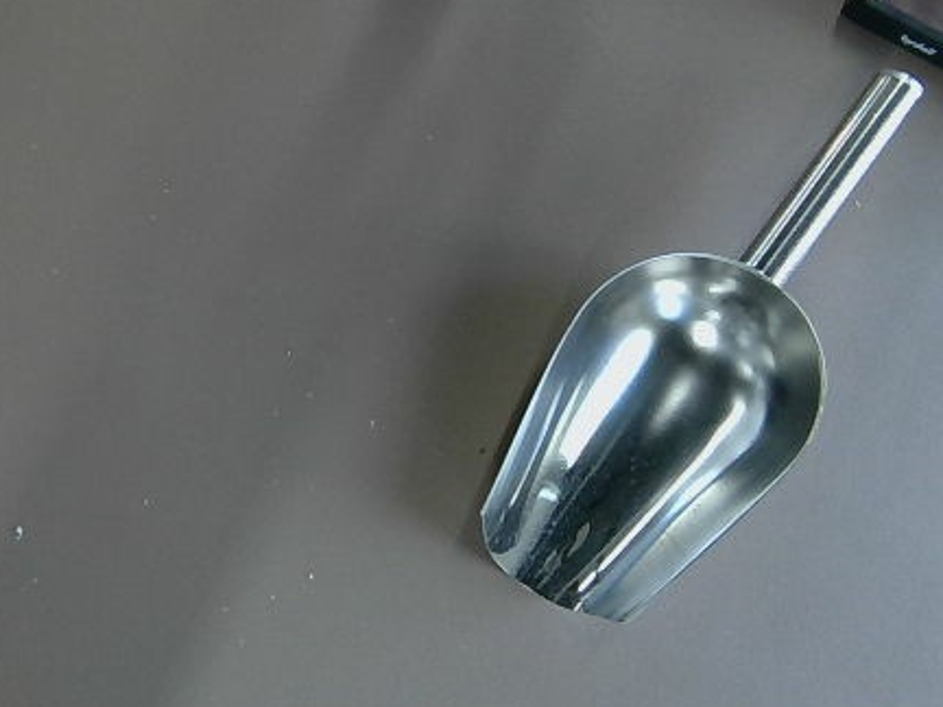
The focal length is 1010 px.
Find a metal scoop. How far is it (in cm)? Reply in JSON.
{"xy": [660, 424], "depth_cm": 39.3}
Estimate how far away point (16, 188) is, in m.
0.407
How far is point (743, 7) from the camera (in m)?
0.438
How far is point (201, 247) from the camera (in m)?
0.409
